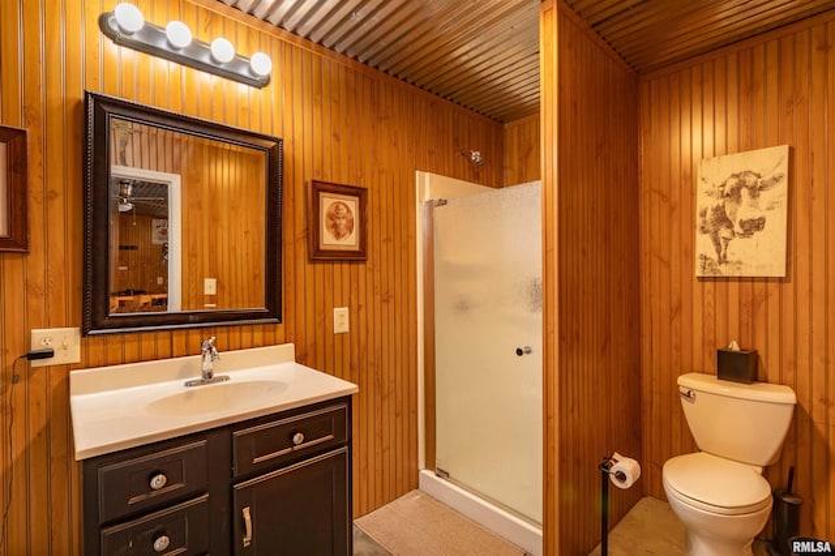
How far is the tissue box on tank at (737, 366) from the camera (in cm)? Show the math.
Edge pixels: (716, 366), (758, 366)
True size ≈ 19.9 cm
Apparent size = 758 - 716 = 42 px
Focal length ≈ 410 px
Distance from the camera = focal length · true size / apparent size = 410 · 19.9 / 42 = 194.3 cm
